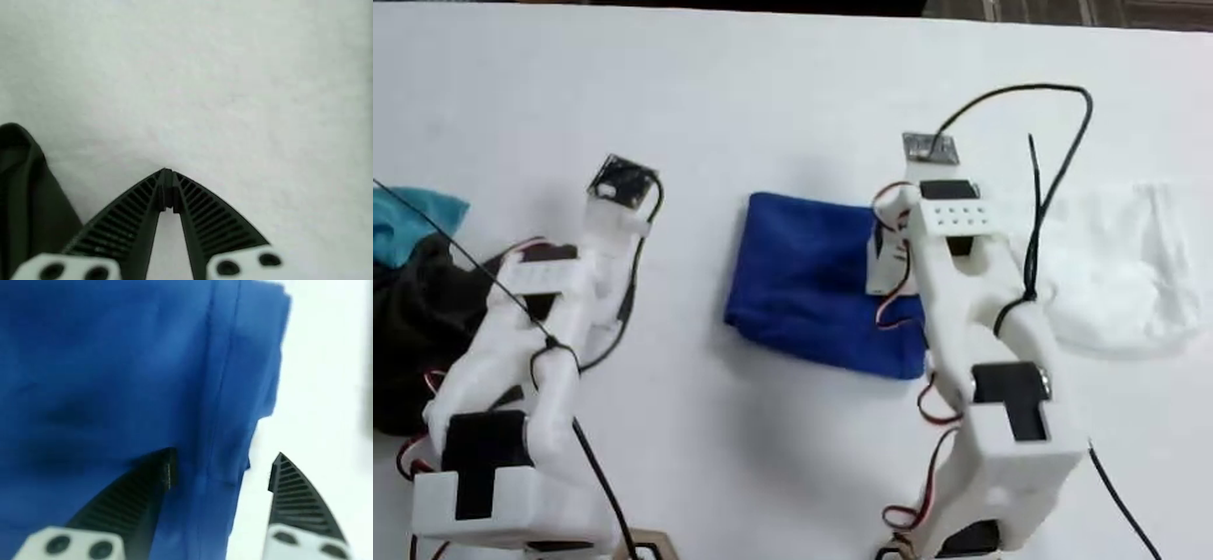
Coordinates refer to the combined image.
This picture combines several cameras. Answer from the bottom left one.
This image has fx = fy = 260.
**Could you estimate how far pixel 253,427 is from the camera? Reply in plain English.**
Relative to the camera, pixel 253,427 sits at a depth of 12.2 centimetres.

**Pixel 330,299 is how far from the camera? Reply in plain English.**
The depth at pixel 330,299 is 10.2 centimetres.

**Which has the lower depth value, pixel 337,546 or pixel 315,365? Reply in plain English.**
When pixel 337,546 and pixel 315,365 are compared by distance to the camera, the closer is pixel 337,546.

